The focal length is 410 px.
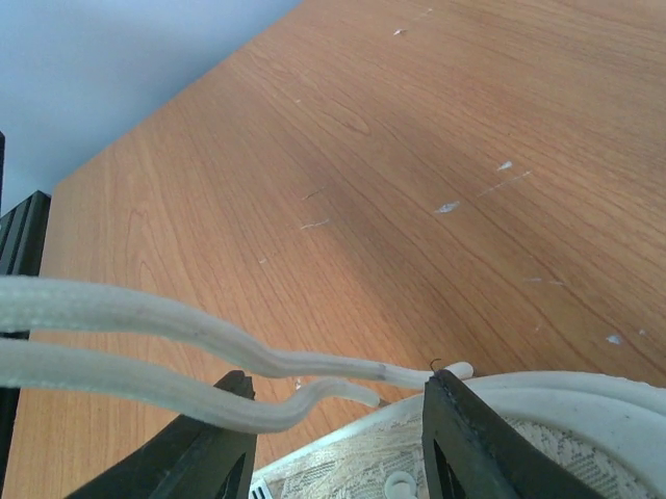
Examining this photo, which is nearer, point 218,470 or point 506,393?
point 218,470

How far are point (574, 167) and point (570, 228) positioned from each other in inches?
1.47

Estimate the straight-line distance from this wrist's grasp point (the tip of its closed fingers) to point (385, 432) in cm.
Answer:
4.1

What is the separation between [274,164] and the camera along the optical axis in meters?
0.33

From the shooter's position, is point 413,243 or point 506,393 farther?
point 413,243

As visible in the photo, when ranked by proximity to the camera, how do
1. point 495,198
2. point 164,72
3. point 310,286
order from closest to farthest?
point 495,198 < point 310,286 < point 164,72

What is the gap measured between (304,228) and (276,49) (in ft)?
0.97

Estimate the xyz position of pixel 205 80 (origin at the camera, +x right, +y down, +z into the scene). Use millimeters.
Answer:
(-162, -213, 513)

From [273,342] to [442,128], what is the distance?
0.17m

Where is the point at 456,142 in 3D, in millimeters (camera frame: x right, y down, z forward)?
(75, -65, 250)

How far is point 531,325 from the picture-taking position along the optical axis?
169mm

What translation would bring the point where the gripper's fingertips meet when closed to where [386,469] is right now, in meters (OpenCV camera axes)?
(0.014, 0.030, 0.023)

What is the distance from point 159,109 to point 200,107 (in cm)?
9.6

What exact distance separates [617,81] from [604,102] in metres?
0.02

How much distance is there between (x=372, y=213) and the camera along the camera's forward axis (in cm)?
24.8

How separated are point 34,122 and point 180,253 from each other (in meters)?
0.38

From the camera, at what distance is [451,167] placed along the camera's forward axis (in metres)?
0.24

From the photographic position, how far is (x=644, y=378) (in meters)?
0.14

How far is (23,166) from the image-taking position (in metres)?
0.55

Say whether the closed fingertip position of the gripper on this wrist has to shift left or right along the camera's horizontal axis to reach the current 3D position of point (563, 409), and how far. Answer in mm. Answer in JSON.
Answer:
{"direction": "right", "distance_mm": 59}

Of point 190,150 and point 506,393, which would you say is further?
point 190,150

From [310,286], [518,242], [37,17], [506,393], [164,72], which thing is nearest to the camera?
[506,393]

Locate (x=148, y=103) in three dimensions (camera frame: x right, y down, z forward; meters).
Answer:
(-0.258, -0.203, 0.564)

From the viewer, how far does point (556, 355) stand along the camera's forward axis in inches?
6.24

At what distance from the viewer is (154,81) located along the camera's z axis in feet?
1.81

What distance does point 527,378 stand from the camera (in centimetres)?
11.9

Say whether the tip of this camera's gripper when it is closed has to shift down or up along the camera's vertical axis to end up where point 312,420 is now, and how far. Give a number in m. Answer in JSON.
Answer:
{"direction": "down", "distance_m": 0.046}
